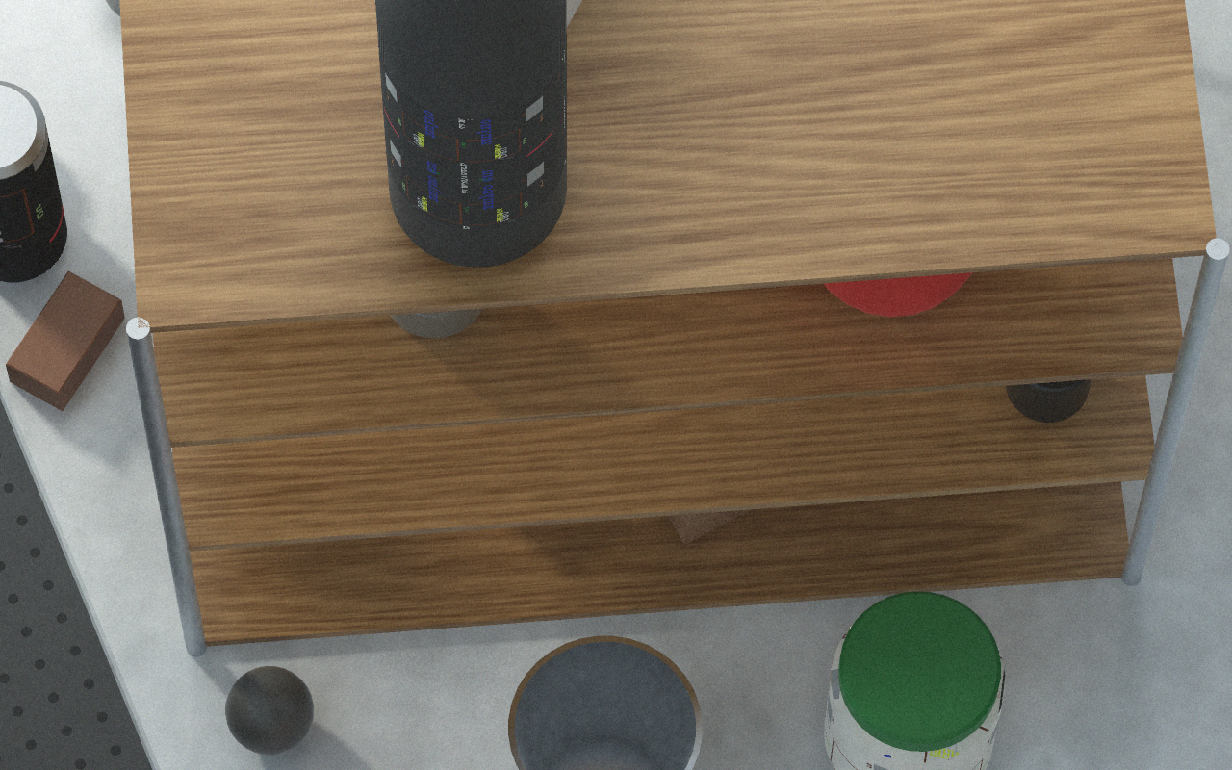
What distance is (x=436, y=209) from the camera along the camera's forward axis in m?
2.376

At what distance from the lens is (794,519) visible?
110.58 inches

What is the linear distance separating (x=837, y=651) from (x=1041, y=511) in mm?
166

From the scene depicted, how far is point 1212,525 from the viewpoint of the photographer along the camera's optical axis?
9.238 feet

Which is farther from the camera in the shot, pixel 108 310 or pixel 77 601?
pixel 77 601

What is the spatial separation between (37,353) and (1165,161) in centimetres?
64.6

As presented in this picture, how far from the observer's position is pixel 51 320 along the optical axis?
2.825 meters

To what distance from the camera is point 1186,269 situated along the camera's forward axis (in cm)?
286.7

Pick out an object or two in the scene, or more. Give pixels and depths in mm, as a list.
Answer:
- jar (914, 688): 2673 mm

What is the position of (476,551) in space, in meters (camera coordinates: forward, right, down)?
(2.801, -0.068, 0.082)

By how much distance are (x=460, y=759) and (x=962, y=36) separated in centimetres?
50.2

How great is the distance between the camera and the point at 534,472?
2674 millimetres

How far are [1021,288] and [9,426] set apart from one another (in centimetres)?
139.8

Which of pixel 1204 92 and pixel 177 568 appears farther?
pixel 1204 92

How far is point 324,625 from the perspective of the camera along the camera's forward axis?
109.69 inches

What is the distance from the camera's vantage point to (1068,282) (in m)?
2.568

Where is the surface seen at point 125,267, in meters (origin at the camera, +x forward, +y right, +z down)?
(2.863, -0.246, -0.059)

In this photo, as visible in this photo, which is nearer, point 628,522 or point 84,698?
point 628,522
